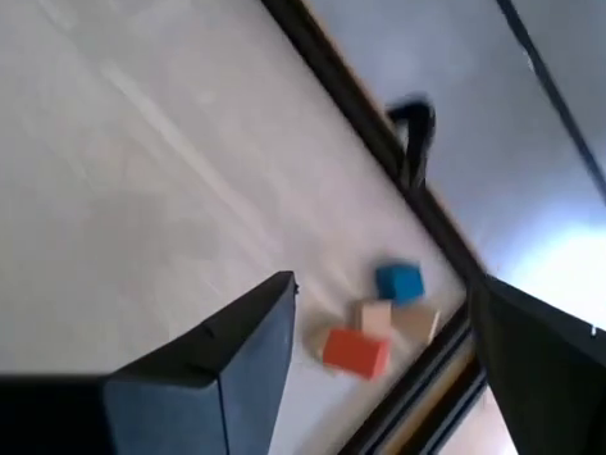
With x growing to the right, is centre_x minus the blue block seen at (x=399, y=277)'s x greater than zero?
Answer:
no
Suppose a haze effect is added that grows stronger toward the top of the picture; which of the orange cube seen at (x=356, y=353) or the blue block seen at (x=399, y=277) looks hazier?
Answer:
the blue block
